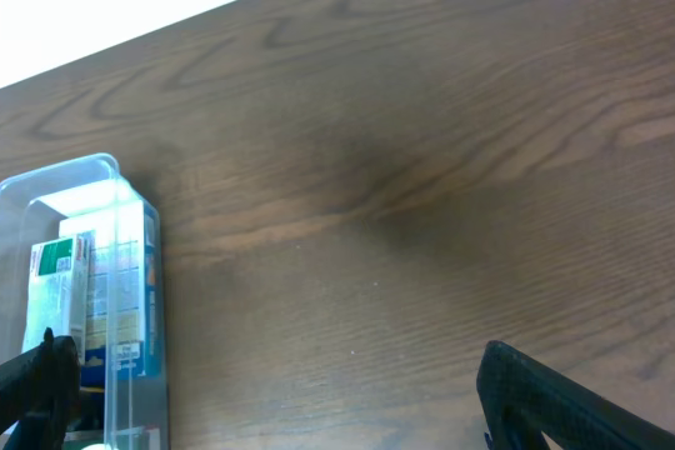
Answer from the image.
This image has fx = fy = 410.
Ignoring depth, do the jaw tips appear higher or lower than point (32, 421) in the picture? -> Higher
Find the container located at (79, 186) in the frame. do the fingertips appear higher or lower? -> Lower
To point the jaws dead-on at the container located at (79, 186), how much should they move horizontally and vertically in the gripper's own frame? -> Left by 19.4 cm, down by 5.9 cm
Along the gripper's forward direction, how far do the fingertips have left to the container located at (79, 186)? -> 29.7 cm
